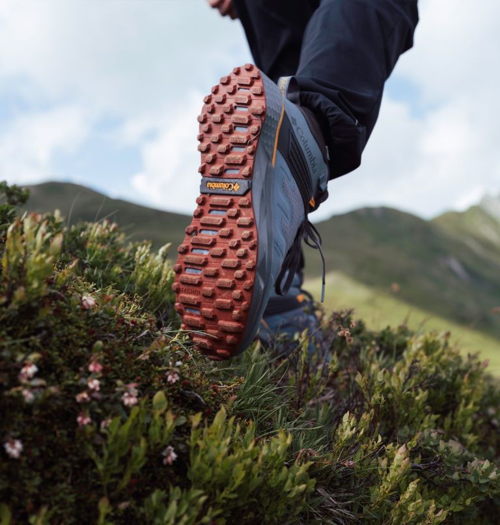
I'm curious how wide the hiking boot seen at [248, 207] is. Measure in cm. 12.5 cm
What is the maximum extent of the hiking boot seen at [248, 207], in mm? 275 mm
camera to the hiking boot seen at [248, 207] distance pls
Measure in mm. 693 mm
